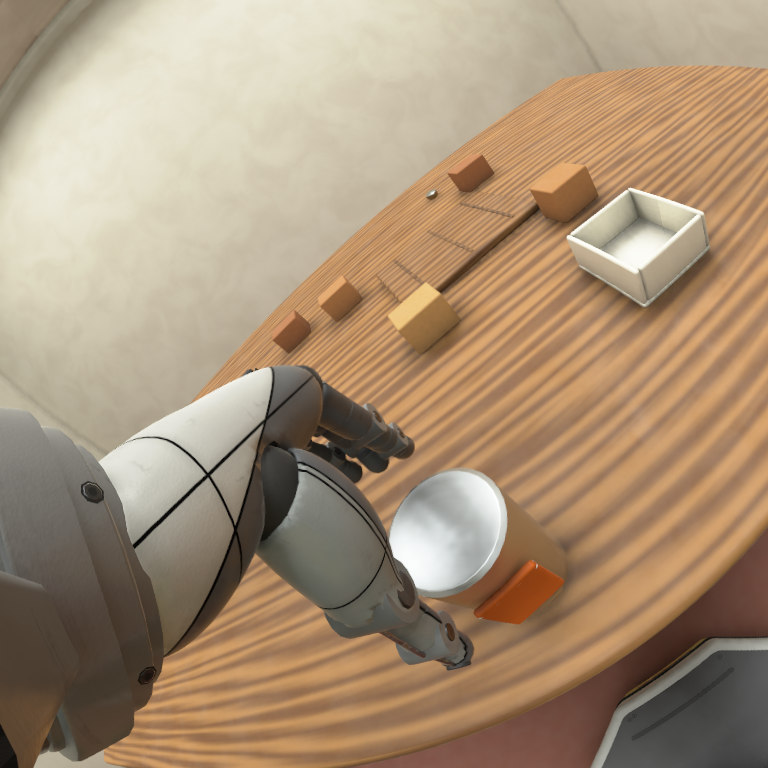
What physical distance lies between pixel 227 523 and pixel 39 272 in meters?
3.918

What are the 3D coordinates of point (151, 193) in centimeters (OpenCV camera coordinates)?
(-185.5, -152.0, 232.0)

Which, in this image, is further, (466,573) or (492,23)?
(492,23)

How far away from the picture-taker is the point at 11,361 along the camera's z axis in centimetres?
250.9

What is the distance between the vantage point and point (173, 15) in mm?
1546

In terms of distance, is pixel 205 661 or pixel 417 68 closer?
pixel 205 661

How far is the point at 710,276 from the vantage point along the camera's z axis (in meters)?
0.243

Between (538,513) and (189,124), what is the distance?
3.243m

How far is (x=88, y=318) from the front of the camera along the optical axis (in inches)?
103.97

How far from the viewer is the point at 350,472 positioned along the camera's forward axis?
220mm

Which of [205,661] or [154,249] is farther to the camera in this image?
[154,249]

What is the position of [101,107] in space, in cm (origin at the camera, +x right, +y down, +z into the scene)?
(-223.9, -219.2, 177.9)

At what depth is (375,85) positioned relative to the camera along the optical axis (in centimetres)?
233.0

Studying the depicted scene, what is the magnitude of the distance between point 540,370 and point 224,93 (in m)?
3.128

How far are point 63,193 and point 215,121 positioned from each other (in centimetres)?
145.4

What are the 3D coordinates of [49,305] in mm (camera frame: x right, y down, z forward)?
(-3093, -726, 2437)

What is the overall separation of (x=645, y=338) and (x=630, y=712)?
66.9 cm

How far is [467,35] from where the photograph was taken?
85.89 inches

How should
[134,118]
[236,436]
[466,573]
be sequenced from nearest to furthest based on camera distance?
1. [236,436]
2. [466,573]
3. [134,118]

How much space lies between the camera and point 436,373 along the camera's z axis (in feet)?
1.400

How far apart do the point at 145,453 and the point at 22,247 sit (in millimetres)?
3978

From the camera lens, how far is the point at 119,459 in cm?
5.9

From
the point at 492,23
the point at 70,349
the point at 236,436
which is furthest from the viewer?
the point at 70,349
